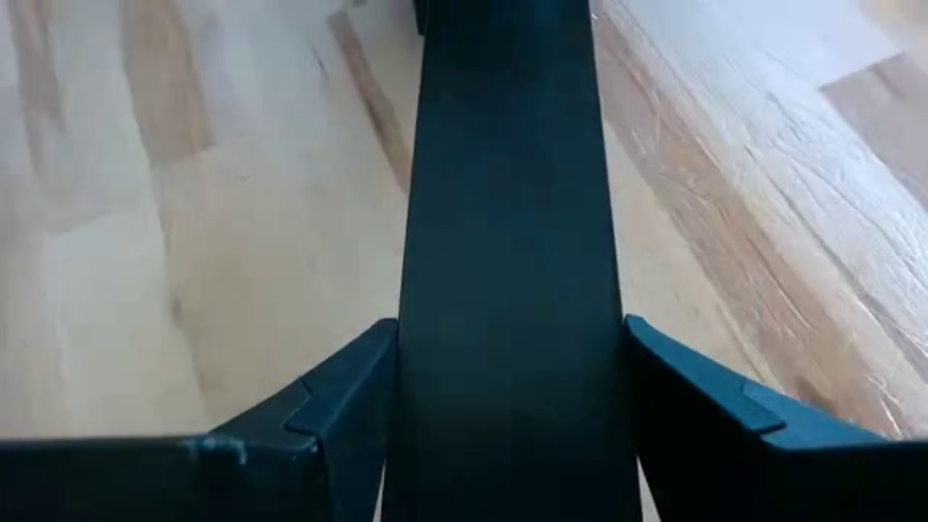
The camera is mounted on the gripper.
> tool tip to the long black strip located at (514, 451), distance please
a. 0.006m
b. 0.016m
c. 0.010m
d. 0.028m
d. 0.028m
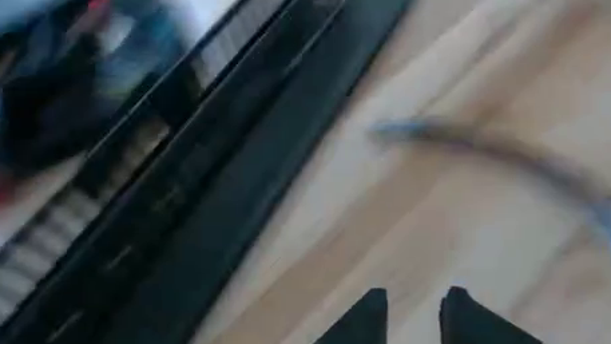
> tool tip to the matt black slotted plastic strip located at (157, 323), distance please
a. 0.088m
b. 0.182m
c. 0.377m
b. 0.182m
